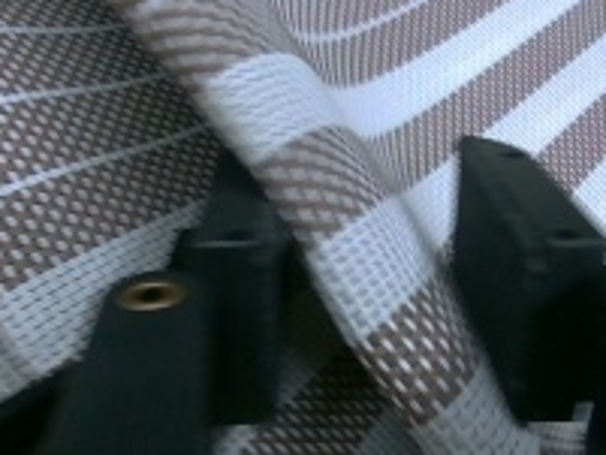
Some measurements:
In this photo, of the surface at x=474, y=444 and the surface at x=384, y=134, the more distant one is the surface at x=384, y=134.
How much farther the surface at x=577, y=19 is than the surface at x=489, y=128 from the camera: 3.3 centimeters.
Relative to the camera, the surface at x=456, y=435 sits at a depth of 8.1 centimeters.
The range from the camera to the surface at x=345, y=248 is 8.5 centimeters.
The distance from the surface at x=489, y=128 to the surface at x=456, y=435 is 8.1 centimeters.
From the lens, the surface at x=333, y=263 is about 8.5 centimeters away.
